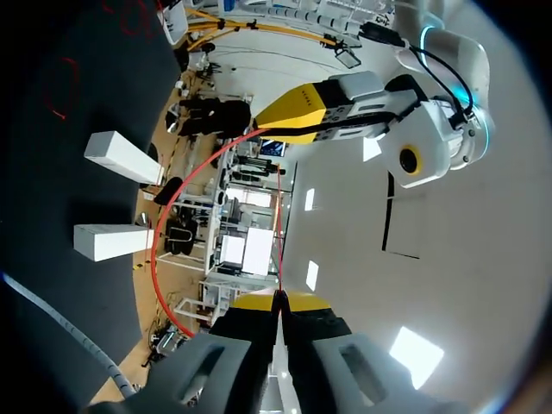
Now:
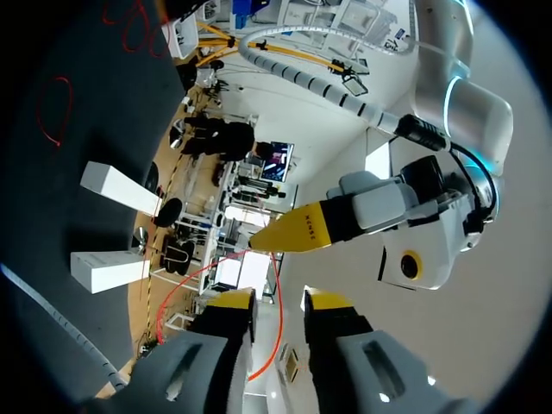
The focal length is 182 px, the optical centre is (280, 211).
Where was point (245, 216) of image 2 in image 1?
[246, 197]
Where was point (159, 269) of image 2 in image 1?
[165, 253]
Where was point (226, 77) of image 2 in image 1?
[218, 59]
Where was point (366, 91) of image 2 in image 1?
[359, 63]
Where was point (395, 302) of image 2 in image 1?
[400, 271]
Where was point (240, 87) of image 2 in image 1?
[232, 68]
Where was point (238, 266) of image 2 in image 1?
[242, 245]
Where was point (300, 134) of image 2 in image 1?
hidden
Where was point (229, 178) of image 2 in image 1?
[228, 155]
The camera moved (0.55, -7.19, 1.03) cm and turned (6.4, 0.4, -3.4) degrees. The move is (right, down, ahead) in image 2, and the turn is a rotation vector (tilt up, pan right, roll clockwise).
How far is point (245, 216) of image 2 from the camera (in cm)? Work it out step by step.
Match in image 1: (246, 197)
Lens distortion: small
With the camera's turn undone = (246, 197) rotated by (-6.4, -0.4, 3.4) degrees = (245, 215)
Disparity in y = 215 − 216 = -1 px, too small to triangulate
Depth ≈ 624.5 cm
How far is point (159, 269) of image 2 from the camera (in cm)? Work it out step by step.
Match in image 1: (165, 253)
Lens distortion: too large to triangulate
Depth ≈ 195.6 cm
